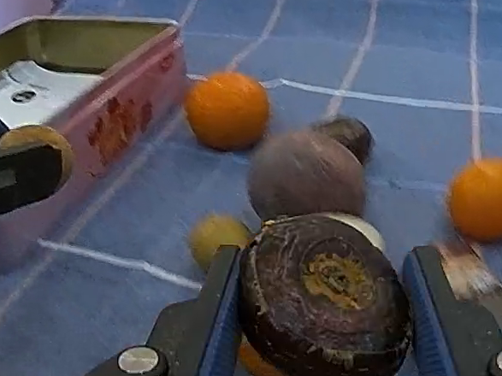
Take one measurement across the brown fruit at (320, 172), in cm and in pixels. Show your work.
Physical size ≈ 4.5 cm
Opposite edges: (248, 177), (361, 170)
Size in pixels = √((361 − 248)² + (177 − 170)²) = 113 px
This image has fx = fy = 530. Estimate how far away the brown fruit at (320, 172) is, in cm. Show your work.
Distance = focal length × physical size ÷ size in pixels = 530 × 4.5 ÷ 113 = 21.1 cm
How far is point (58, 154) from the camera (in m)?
0.151
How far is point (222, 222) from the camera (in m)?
0.198
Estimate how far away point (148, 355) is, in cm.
7.7
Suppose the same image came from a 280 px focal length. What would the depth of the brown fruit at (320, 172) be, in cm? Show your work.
Distance = focal length × physical size ÷ size in pixels = 280 × 4.5 ÷ 113 = 11.2 cm
